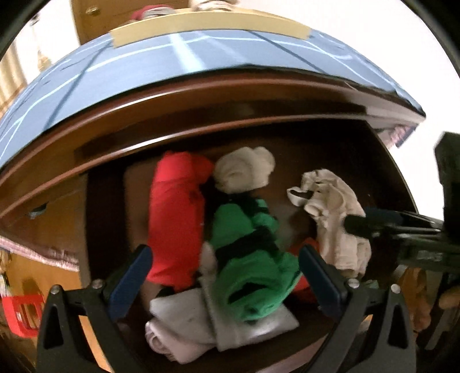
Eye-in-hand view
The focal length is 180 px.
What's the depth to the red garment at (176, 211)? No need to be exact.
16 centimeters
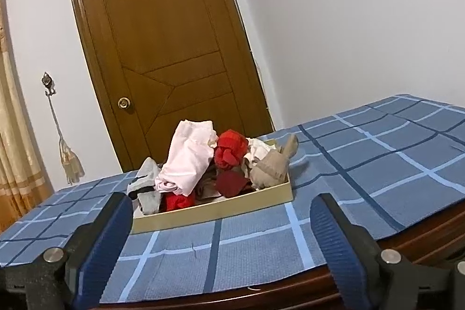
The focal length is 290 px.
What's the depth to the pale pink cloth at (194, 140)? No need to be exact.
49 centimeters
